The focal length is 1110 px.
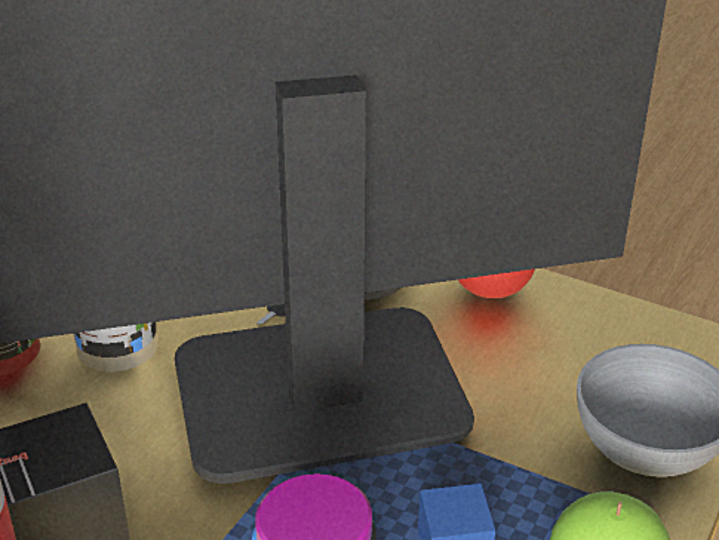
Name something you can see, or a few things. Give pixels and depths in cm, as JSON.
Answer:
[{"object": "block", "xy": [455, 531], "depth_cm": 73.1}, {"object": "bowl", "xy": [657, 408], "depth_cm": 88.2}, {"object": "monitor", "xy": [270, 143], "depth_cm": 76.6}]

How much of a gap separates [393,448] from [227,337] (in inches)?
7.49

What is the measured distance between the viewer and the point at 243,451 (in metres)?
0.840

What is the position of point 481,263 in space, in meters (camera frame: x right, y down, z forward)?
(0.095, -0.005, 0.869)

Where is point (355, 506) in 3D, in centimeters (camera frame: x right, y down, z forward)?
(-0.2, 13.4, 63.4)

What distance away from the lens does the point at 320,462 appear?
83.5 cm

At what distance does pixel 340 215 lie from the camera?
78.1cm

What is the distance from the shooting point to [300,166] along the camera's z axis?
0.751m

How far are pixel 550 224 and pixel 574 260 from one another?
0.045 m

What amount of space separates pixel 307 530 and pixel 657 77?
240.9cm

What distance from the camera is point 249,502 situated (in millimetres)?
815

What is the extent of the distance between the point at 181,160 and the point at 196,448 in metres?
0.223

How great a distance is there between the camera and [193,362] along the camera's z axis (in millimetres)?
924

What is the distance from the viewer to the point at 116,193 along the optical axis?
761 millimetres

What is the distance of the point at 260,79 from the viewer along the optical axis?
2.420ft
